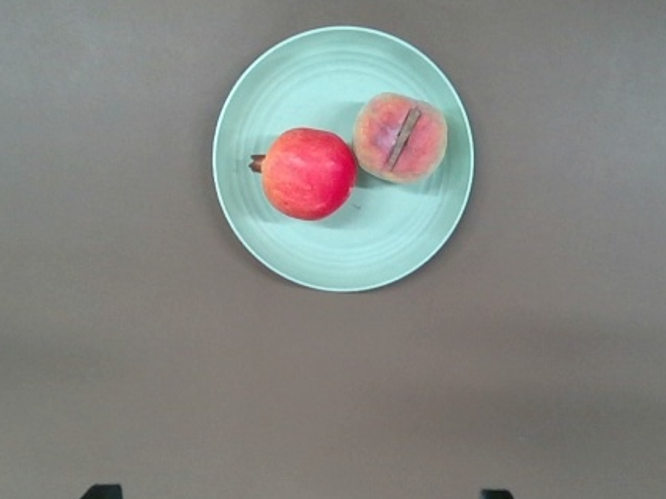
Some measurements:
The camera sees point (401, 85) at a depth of 53 centimeters.
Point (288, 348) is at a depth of 57 centimeters.
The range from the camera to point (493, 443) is 58 centimeters.
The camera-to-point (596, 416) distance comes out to 57 centimeters.
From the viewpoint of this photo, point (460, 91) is 54 centimeters away.
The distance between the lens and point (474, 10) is 53 centimeters.
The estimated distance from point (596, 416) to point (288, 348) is 30 centimeters.
